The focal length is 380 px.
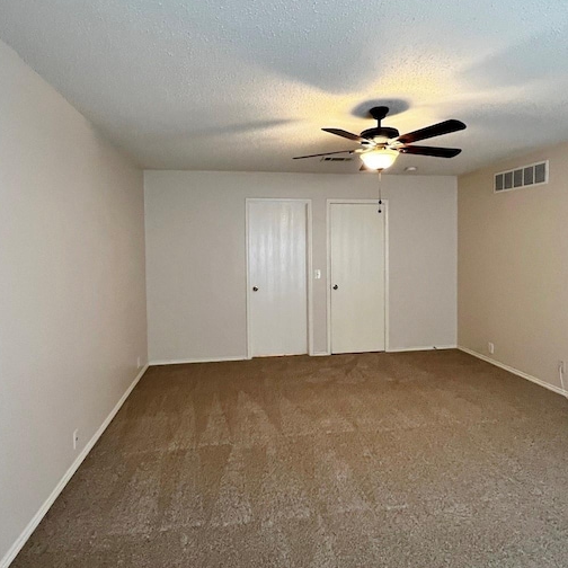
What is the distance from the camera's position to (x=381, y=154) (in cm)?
260

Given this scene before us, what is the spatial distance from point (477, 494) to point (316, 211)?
139 inches

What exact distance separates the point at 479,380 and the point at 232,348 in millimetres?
2891

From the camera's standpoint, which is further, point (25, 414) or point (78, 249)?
point (78, 249)

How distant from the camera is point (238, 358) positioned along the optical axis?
4.94 meters

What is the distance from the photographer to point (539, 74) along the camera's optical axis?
207cm

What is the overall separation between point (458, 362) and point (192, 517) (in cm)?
370

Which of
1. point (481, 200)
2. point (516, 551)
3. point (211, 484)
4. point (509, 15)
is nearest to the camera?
point (509, 15)

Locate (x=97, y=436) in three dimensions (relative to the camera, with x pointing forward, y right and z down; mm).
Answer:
(3003, -1429, 1165)

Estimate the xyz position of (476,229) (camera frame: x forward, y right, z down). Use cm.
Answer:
(479, 247, -71)

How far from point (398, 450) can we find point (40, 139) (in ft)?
9.96

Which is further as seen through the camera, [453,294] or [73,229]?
[453,294]

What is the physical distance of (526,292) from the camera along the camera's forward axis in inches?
157

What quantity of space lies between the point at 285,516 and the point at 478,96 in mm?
2785

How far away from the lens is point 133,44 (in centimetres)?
176

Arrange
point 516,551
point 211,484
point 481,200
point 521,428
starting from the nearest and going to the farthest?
point 516,551 < point 211,484 < point 521,428 < point 481,200

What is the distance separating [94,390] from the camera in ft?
9.66

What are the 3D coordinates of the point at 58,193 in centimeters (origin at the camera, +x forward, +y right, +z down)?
(236, -140, -57)

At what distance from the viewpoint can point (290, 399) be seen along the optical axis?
3.69 metres

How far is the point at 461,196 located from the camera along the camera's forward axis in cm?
507

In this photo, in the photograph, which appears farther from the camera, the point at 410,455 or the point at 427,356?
the point at 427,356

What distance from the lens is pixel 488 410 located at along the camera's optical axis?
3.34 meters

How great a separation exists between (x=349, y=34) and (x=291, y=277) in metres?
3.50
